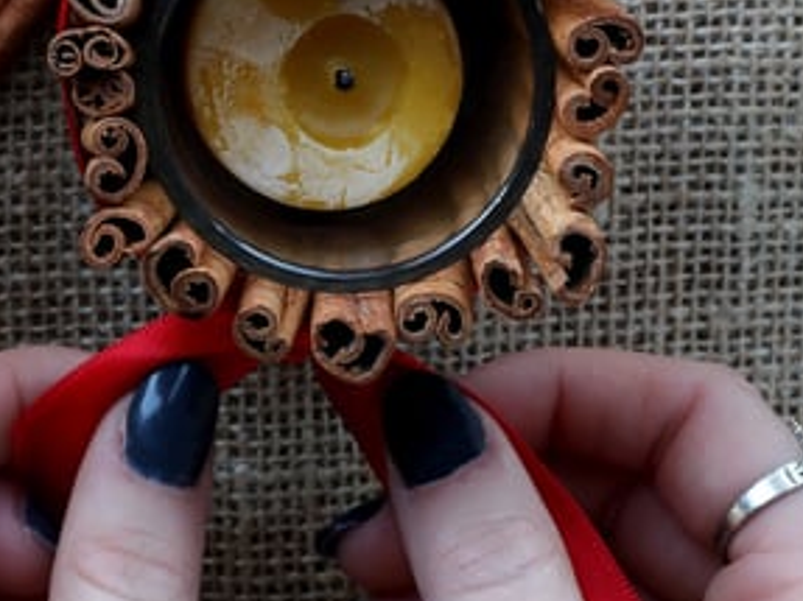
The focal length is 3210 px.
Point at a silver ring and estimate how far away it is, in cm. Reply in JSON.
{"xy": [796, 482], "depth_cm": 50.5}
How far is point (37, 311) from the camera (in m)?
0.56
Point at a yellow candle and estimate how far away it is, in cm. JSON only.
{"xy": [323, 68], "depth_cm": 48.0}
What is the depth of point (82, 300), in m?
0.56
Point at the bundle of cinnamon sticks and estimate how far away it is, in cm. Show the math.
Position in the image: (418, 306)
Edges: (65, 88), (625, 99)
Apparent span = sqrt((625 - 65)^2 + (99 - 88)^2) = 560 px
Real span ≈ 7.6 cm
Depth = focal length * real span / apparent span = 3210 * 7.6 / 560 = 43.6 cm
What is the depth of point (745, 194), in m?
0.56
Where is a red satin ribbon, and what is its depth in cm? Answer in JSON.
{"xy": [356, 406], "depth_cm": 48.7}
